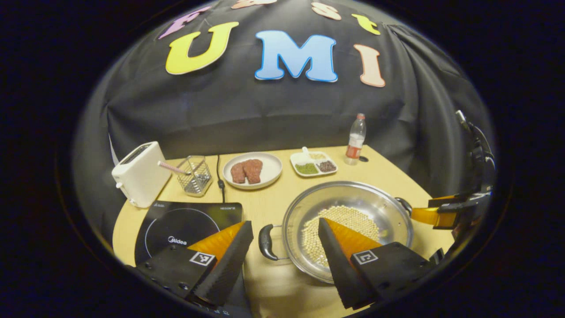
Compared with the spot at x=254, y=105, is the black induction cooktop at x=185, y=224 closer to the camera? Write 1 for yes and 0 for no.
1
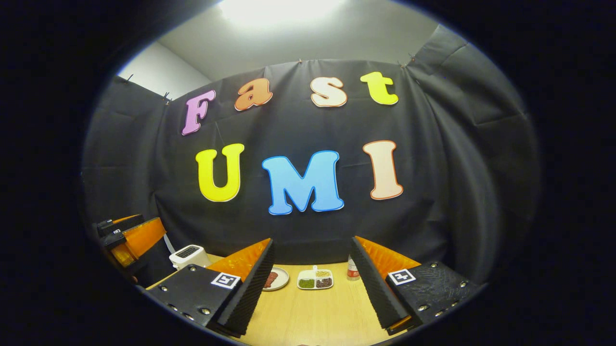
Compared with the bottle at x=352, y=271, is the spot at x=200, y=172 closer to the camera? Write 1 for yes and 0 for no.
0
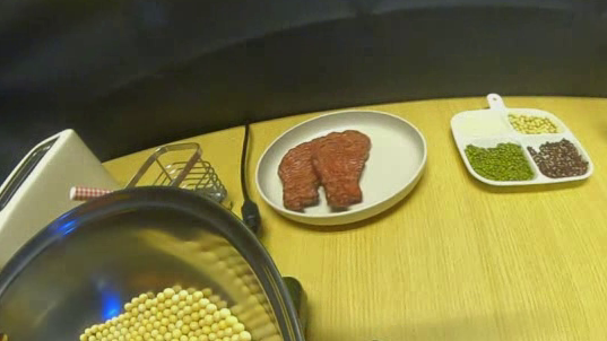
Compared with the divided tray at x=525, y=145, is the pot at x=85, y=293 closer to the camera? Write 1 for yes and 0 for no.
1
